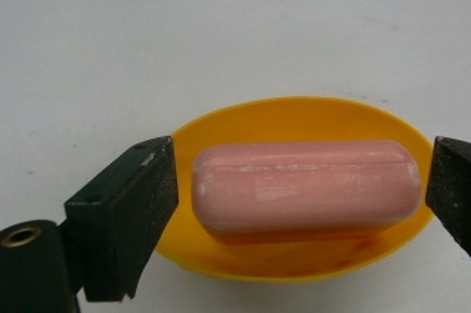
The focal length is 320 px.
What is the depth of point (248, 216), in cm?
10.1
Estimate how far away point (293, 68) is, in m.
0.22
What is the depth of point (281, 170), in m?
0.10
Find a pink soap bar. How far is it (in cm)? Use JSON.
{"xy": [294, 191], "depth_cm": 10.2}
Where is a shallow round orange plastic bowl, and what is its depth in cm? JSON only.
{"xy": [290, 118], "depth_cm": 15.1}
